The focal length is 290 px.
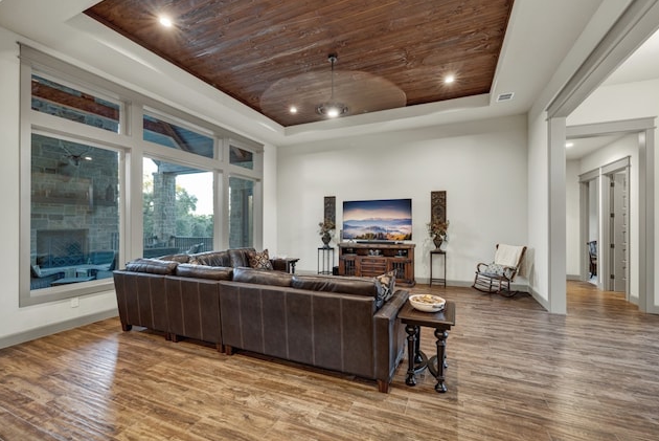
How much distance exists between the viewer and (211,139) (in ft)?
19.6

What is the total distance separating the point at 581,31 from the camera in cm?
300

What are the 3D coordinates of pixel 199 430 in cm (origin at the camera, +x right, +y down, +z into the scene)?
(-82, 132, 185)

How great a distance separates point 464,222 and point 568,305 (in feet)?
6.98

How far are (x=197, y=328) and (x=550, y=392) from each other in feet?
10.5

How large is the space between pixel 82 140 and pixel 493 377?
5.38 metres

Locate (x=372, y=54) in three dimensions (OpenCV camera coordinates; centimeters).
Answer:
(59, -223, 394)

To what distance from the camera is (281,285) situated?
2616 millimetres

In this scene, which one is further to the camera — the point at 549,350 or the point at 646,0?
the point at 549,350

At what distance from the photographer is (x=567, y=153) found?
6.44 meters

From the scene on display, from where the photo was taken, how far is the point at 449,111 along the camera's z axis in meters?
5.42

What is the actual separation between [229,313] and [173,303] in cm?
79

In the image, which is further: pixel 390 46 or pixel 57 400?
pixel 390 46

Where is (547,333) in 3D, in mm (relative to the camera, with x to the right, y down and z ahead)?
(2565, 1328, 3416)

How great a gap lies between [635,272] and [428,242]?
10.5ft

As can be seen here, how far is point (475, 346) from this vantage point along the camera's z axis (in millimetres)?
3078

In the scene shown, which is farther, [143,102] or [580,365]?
[143,102]

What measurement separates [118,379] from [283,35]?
3902 millimetres

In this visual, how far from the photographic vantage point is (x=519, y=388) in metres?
2.28

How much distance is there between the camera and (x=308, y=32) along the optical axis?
11.4 ft

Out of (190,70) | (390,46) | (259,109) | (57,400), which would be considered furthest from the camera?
(259,109)

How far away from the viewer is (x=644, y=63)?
372cm

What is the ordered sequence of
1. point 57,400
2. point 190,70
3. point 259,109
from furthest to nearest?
point 259,109, point 190,70, point 57,400
